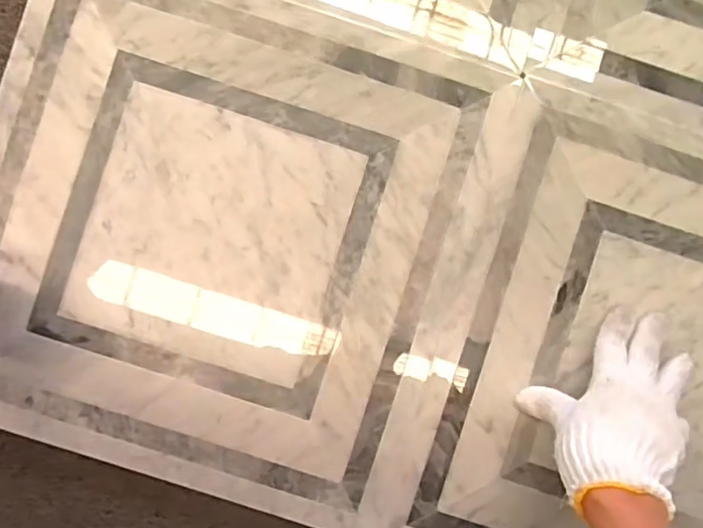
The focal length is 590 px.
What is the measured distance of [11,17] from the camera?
48.9cm

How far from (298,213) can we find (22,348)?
0.25 meters

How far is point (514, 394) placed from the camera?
48.5cm

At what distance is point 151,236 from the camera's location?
1.594 ft

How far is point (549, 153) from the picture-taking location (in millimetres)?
476

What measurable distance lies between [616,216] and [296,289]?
0.875 feet

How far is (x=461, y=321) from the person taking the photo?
0.49 metres

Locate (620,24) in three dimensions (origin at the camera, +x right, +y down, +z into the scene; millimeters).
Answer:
(221, -197, 469)

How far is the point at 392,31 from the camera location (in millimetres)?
471

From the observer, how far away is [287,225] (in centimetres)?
48.2

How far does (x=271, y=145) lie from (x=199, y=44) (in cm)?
10.1

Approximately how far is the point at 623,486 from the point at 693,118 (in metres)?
0.30

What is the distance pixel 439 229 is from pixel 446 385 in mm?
127

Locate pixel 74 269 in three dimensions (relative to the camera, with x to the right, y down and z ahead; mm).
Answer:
(-223, 3, 491)

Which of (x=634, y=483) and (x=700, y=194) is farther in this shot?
(x=700, y=194)

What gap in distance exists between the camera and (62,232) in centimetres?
49.0

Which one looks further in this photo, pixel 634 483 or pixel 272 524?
pixel 272 524

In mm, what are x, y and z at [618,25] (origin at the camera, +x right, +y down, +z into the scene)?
(219, -196, 469)

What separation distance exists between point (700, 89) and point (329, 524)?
1.521 feet

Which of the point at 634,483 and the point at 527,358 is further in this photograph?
the point at 527,358

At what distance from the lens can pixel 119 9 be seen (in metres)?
0.48
